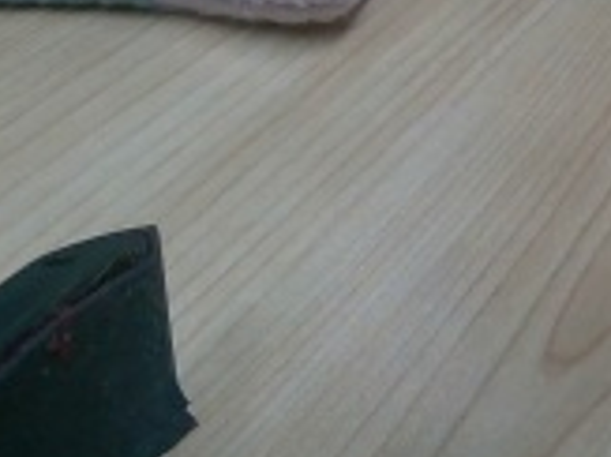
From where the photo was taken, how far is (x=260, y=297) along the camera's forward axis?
0.15 m

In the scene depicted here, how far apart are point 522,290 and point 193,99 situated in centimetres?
8.7

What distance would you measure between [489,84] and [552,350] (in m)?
0.07

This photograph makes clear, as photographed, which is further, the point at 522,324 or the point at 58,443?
the point at 522,324

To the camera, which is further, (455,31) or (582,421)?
(455,31)

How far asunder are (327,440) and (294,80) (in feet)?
0.28

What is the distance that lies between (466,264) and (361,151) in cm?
3.6

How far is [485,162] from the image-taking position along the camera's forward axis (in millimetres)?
157

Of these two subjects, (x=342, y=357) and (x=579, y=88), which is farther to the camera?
(x=579, y=88)

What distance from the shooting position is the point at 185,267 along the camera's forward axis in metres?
0.15

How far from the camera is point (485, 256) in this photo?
0.14m

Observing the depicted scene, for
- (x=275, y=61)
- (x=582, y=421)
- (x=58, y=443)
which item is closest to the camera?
(x=58, y=443)

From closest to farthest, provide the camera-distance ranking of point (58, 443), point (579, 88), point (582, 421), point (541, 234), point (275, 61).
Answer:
point (58, 443)
point (582, 421)
point (541, 234)
point (579, 88)
point (275, 61)

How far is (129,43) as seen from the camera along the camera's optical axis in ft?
0.67

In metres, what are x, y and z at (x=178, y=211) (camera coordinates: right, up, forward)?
(-0.023, 0.003, 0.164)

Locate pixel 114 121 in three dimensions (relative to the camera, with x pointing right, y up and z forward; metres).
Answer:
(-0.039, 0.023, 0.185)

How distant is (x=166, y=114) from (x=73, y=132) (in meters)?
0.02

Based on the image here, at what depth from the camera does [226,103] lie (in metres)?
0.18

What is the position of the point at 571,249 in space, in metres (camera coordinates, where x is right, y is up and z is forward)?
(0.047, -0.004, 0.139)

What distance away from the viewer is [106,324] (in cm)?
8.4

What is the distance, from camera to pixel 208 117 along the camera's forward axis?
18.0 cm

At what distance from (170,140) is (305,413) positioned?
0.237 ft

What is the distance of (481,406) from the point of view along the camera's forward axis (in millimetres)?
124
